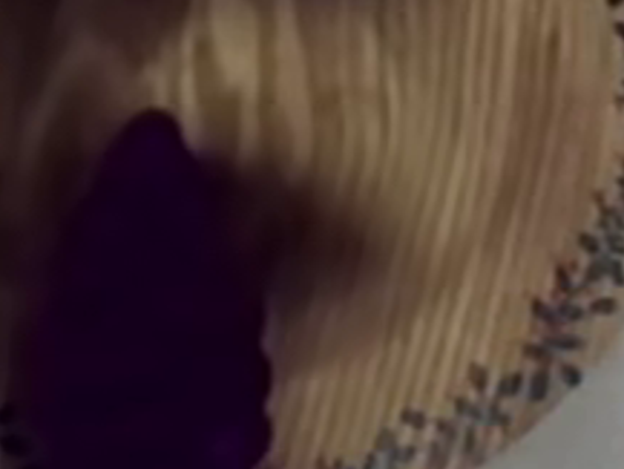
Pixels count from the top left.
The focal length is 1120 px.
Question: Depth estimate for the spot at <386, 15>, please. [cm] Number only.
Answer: 32.1

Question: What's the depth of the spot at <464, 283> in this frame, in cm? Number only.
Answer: 32.3

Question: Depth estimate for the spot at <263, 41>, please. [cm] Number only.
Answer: 32.0

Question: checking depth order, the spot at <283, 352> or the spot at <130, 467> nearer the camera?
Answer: spot at <130, 467>

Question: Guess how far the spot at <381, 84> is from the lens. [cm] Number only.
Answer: 32.2

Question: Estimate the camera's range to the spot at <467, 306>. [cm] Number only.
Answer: 32.3

